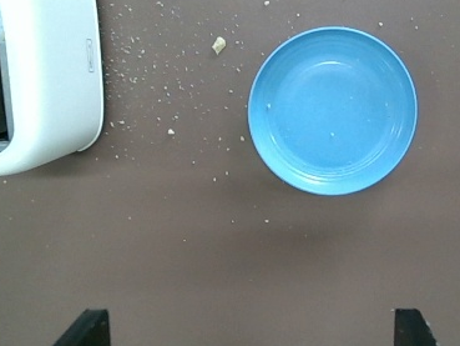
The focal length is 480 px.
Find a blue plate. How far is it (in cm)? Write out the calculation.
Location: (332, 106)
Edges: (248, 111), (416, 111)
Size in pixels = 416 − 248 = 168 px
Physical size ≈ 19.8 cm
Distance from the camera = focal length × physical size / size in pixels = 480 × 19.8 / 168 = 56.6 cm
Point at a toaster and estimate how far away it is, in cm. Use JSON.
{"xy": [19, 6], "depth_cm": 42.3}
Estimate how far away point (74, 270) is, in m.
0.63
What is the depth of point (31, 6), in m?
0.43
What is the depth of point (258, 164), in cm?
60.3
